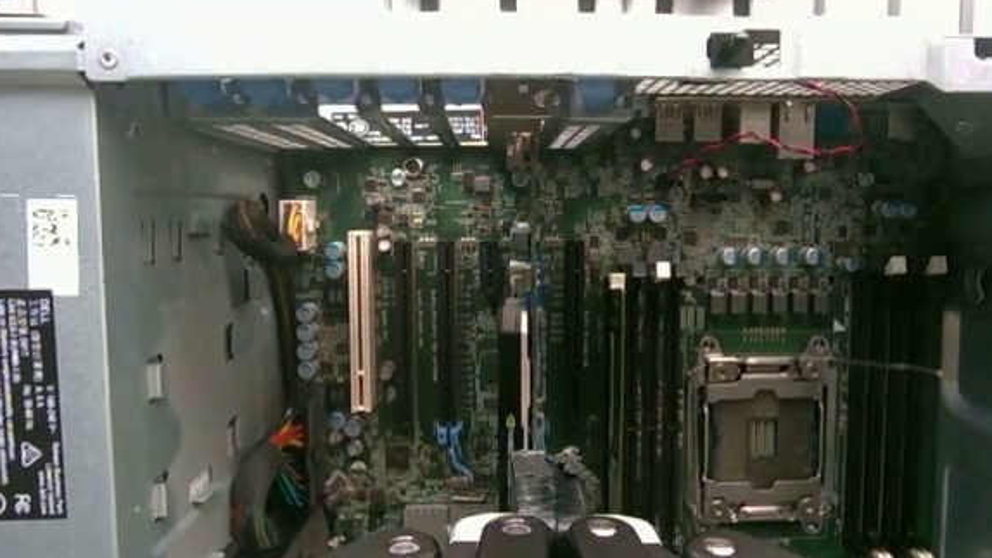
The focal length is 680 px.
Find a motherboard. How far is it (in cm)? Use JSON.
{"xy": [633, 303], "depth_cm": 33.0}
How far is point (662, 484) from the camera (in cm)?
33.8
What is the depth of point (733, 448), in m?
0.34
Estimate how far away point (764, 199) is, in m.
0.33
